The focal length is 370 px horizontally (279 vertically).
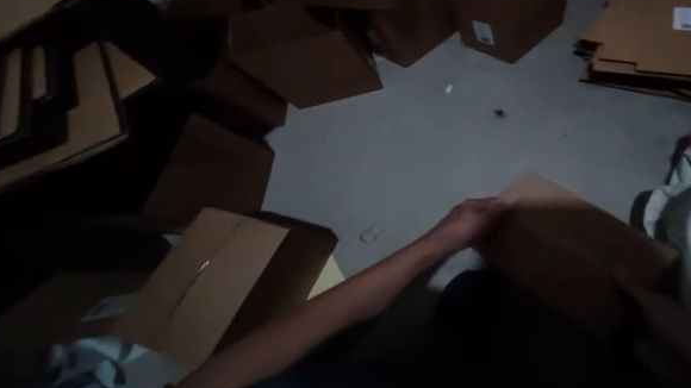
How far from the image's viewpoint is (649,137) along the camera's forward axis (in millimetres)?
576

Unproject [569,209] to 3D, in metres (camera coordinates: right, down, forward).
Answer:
(0.282, 0.036, 0.455)

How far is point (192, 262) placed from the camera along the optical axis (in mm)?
669

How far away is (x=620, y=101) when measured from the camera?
61.2 cm

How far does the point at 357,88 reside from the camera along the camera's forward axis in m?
0.847

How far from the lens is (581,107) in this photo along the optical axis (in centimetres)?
64.7

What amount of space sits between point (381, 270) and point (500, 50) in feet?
2.122

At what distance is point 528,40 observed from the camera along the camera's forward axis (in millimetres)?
683

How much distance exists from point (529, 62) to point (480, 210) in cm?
52.1

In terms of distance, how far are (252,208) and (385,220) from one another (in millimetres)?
276

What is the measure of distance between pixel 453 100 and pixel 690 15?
530mm

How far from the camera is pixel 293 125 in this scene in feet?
3.095

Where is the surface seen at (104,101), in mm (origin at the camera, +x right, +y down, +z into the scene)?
(-303, -164, 552)

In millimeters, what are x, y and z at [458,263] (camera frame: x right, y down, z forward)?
(201, 162, 708)

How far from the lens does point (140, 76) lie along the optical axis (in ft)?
1.869

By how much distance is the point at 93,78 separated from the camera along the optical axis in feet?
1.883

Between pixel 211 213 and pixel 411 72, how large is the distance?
558 mm
